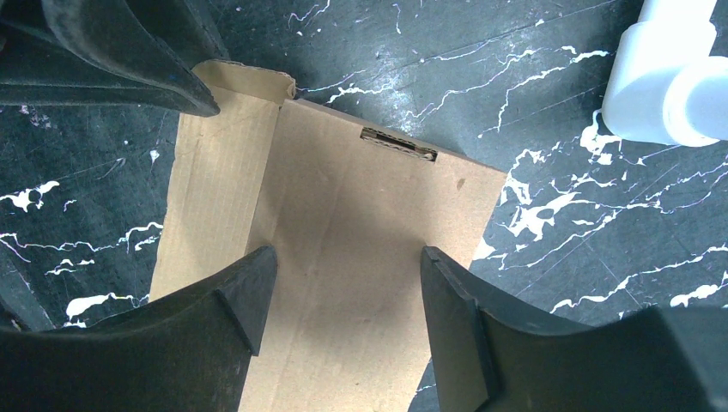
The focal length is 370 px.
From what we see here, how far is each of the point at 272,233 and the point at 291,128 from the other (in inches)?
1.64

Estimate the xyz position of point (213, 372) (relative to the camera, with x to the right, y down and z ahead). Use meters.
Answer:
(-0.036, 0.039, 0.087)

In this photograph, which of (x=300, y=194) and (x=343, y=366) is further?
(x=343, y=366)

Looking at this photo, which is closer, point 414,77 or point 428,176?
point 428,176

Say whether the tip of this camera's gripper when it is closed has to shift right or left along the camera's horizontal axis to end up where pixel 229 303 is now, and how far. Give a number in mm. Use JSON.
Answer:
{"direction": "left", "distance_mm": 28}

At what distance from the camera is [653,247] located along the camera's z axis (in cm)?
21.2

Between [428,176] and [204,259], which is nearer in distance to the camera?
[428,176]

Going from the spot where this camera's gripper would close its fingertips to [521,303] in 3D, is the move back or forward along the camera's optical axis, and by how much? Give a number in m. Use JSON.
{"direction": "back", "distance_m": 0.062}

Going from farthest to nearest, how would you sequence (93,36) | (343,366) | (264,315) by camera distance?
(343,366)
(264,315)
(93,36)

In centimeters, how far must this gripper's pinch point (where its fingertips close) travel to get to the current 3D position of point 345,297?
2.0

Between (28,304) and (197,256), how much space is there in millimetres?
102

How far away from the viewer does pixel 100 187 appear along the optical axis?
0.190m

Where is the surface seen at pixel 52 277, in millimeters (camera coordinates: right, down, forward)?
(-171, 37, 202)

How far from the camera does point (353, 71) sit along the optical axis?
0.591 feet

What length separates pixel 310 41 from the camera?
17.6cm

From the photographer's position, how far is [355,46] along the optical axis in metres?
0.177

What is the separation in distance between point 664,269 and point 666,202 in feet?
0.138

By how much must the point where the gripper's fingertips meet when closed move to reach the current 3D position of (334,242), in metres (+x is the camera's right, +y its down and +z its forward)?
(-0.004, -0.005, 0.000)

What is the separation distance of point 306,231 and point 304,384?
0.073 meters

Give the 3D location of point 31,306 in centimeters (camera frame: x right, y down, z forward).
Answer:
(-18.8, 5.5, 20.7)

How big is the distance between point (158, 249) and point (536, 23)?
0.735ft

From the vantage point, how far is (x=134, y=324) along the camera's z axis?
0.071m

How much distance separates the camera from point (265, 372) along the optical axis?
0.164m

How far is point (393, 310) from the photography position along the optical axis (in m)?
0.158

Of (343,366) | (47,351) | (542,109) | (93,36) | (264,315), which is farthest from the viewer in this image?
(542,109)

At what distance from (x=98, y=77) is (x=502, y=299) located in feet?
0.430

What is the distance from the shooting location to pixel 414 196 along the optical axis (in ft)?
0.474
